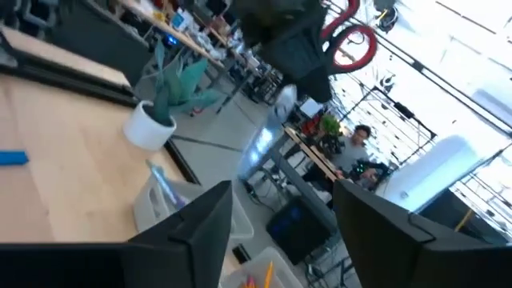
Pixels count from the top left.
1. distance from camera to the blue eraser near column 11, row 157? (in meters)
0.341 m
2. Please say if the blue eraser near column 11, row 157 is on the left or right of the tool.
Left
